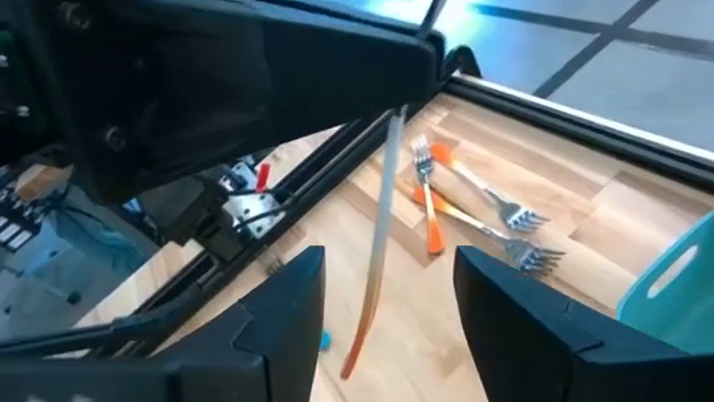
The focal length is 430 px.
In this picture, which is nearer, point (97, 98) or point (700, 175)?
point (97, 98)

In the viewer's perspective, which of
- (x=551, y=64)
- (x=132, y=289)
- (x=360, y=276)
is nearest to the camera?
(x=360, y=276)

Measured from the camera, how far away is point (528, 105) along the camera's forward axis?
0.509 meters

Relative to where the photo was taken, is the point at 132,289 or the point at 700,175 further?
the point at 132,289

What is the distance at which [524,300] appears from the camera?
77 mm

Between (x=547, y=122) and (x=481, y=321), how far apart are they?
0.447 m

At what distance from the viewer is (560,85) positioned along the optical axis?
1726 millimetres

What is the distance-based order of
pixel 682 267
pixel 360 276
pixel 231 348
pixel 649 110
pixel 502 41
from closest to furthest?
pixel 231 348 < pixel 682 267 < pixel 360 276 < pixel 649 110 < pixel 502 41

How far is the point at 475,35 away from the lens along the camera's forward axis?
2.250m

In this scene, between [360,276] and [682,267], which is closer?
[682,267]

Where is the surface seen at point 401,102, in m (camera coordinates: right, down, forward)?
(0.010, -0.021, 0.094)

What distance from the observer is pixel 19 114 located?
8.9 centimetres

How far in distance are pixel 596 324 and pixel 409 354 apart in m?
0.354

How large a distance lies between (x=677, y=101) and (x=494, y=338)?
5.703ft

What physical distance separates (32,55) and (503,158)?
1.548ft

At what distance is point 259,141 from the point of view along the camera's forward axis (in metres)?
0.100

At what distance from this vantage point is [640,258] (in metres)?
0.357

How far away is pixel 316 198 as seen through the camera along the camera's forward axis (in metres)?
0.599

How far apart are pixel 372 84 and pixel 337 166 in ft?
1.693

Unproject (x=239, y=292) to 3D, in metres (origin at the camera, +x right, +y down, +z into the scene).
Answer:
(-0.153, 0.119, 0.565)

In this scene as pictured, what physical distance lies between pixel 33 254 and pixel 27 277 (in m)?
0.275

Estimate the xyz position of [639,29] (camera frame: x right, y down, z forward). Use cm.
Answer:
(113.8, -69.0, 171.3)

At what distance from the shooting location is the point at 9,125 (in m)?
0.090
